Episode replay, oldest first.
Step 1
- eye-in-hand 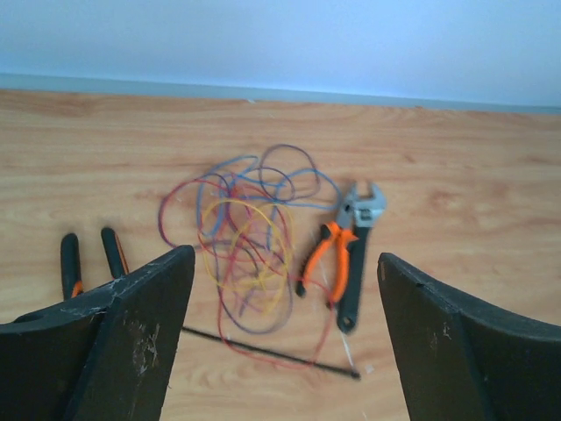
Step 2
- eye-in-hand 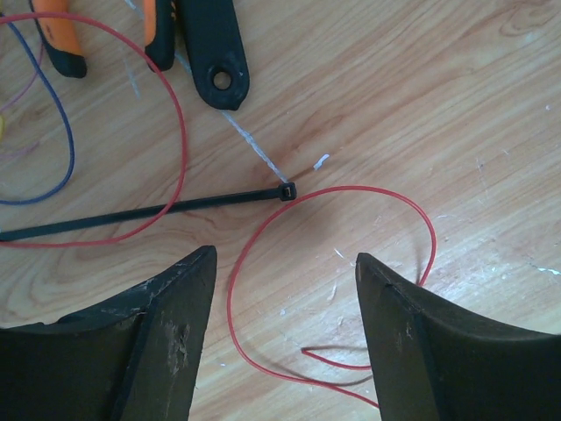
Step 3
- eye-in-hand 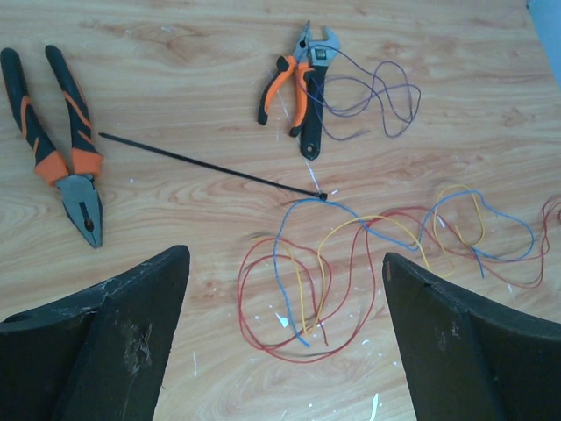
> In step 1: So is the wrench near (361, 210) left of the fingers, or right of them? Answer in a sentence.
Relative to my fingers, the wrench near (361, 210) is on my right.
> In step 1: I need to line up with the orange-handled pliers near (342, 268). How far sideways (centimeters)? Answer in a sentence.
Measured left/right from the fingertips, the orange-handled pliers near (342, 268) sits 6.4 centimeters to the right.
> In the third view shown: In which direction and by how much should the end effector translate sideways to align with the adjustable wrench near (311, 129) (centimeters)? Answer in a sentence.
The side-to-side move that centers the gripper on the adjustable wrench near (311, 129) is 2.6 centimeters to the right.
